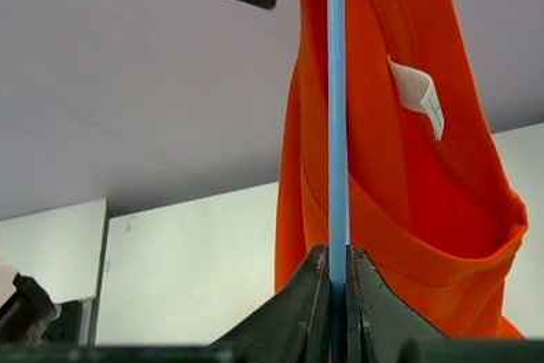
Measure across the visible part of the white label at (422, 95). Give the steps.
True span ≈ 1.4 cm
Edges: (402, 102), (436, 92)
Span in the image = √((436 - 402)² + (102 - 92)²) = 35 px
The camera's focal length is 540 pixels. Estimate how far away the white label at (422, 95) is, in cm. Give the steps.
Distance from the camera = focal length × true span / span in the image = 540 × 1.4 / 35 = 21.6 cm
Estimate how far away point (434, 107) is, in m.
0.213
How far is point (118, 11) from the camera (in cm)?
62.9
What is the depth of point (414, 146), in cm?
22.8
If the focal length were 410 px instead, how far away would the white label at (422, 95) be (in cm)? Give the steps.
Distance from the camera = focal length × true span / span in the image = 410 × 1.4 / 35 = 16.4 cm
